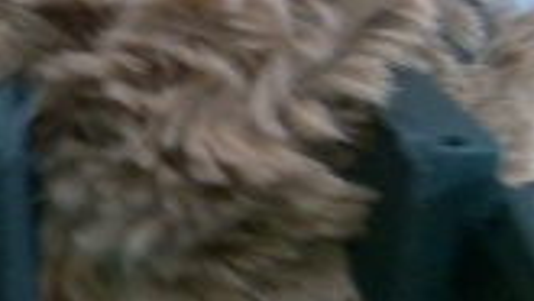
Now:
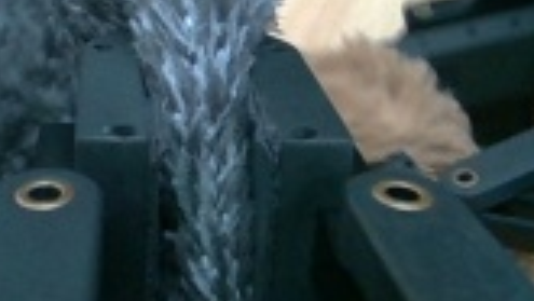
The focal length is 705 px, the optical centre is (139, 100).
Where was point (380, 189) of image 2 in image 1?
on the gripper
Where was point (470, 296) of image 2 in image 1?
on the gripper
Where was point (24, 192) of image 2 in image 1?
on the gripper
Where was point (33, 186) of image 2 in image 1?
on the gripper
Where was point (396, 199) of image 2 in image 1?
on the gripper
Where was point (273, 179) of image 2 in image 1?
on the gripper
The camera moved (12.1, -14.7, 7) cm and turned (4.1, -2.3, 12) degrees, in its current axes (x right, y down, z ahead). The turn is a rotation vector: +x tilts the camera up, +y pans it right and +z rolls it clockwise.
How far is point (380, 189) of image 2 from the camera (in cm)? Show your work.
Match in image 1: it moves with the camera, so can't triangulate
Depth ≈ 7.9 cm
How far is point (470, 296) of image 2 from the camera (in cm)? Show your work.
Match in image 1: it moves with the camera, so can't triangulate
Depth ≈ 6.2 cm
